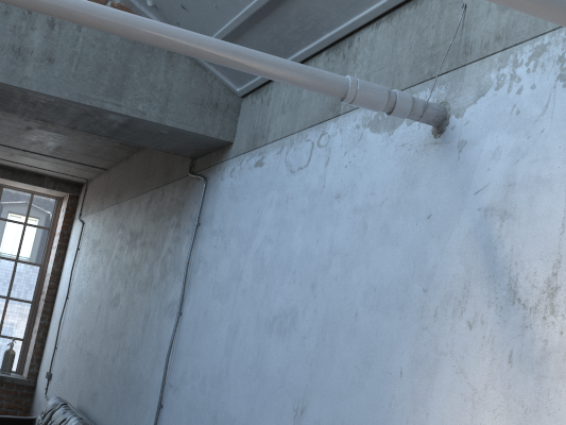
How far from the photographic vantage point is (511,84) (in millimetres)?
3474

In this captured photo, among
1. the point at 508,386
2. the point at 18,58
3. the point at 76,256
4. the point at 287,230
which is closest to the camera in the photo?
the point at 508,386

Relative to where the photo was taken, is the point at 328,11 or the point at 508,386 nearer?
the point at 508,386

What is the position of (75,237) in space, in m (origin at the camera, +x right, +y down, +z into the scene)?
(-3.06, 0.37, 13.98)

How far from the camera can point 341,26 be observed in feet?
16.9

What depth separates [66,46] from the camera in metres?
6.55

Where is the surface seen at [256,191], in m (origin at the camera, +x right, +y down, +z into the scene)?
(-0.17, -0.14, 6.14)

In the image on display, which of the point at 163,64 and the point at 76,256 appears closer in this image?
the point at 163,64

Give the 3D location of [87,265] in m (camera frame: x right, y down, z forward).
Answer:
(-2.53, 0.68, 12.27)

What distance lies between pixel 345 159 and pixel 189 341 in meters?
2.54

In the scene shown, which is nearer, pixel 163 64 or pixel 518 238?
pixel 518 238

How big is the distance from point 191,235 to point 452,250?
13.5ft

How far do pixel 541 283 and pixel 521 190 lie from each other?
372mm

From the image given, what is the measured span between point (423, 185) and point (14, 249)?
12.2m

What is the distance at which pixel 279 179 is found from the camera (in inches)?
226

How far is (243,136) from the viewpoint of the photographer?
671 cm

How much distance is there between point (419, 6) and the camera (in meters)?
4.38

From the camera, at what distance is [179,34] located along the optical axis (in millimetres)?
3518

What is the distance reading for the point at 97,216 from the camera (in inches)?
491

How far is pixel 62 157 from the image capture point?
1242cm

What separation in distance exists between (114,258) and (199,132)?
160 inches

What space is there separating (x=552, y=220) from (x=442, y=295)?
684 mm

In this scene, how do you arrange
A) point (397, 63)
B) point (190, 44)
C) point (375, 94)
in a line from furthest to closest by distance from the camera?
point (397, 63)
point (375, 94)
point (190, 44)
